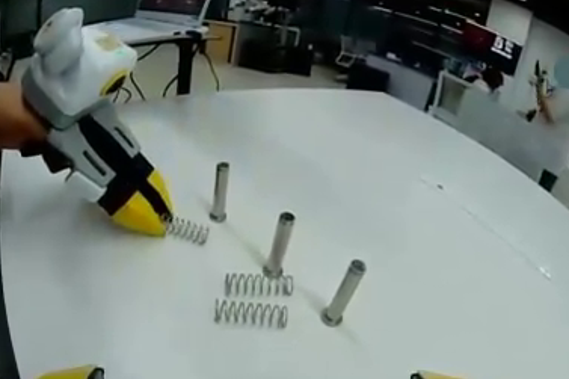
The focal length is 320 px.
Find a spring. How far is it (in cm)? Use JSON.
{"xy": [230, 313], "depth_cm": 23.0}
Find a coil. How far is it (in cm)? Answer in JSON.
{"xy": [180, 227], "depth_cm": 29.6}
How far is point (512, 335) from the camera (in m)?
0.238
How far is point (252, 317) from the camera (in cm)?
23.0
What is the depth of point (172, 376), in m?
0.184
